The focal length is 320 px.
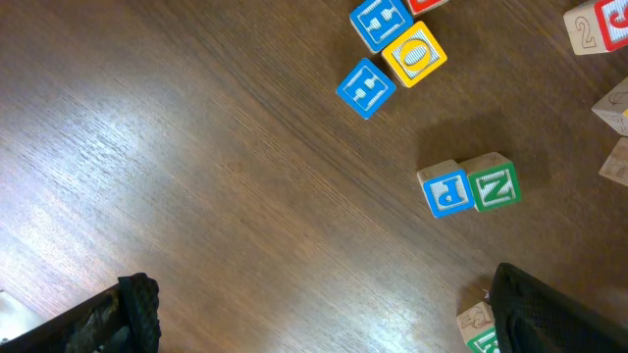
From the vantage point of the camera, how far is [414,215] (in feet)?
0.879

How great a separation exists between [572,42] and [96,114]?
38.2 cm

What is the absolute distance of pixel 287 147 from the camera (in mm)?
269

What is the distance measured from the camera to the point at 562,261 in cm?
25.9

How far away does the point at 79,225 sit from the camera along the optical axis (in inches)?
13.07

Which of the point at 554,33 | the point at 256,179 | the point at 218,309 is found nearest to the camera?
the point at 554,33

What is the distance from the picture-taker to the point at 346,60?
241mm

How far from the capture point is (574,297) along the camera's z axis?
0.873 feet

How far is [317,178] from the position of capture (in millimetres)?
273

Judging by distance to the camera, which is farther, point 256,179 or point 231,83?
point 256,179

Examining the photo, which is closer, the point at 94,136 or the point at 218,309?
the point at 94,136

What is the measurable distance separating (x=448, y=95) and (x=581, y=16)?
0.086 metres

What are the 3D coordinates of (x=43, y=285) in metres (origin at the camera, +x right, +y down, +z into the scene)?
(-0.316, 0.127, 0.368)

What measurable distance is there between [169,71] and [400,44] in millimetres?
188

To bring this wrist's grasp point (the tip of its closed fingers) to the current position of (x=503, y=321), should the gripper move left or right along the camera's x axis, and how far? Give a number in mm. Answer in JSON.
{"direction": "right", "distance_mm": 51}

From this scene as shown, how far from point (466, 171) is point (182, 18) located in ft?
0.815

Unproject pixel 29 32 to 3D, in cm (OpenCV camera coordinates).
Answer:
(-24.9, -12.6, 27.7)

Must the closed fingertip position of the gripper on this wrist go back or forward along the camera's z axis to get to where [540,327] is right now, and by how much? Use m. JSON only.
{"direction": "back", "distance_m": 0.024}

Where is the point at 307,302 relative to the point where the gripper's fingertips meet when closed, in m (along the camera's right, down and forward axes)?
(-0.006, 0.090, 0.218)

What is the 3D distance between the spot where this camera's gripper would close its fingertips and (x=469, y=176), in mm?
171

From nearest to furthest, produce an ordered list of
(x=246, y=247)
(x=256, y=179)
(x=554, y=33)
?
(x=554, y=33) → (x=256, y=179) → (x=246, y=247)

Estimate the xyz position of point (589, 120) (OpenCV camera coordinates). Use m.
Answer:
(0.196, -0.041, 0.225)

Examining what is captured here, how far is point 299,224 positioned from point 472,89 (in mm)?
176

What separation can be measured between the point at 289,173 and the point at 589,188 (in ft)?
0.763

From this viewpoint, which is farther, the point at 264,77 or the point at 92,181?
the point at 92,181

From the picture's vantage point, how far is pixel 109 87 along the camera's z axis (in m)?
0.280

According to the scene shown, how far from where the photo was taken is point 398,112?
0.805ft
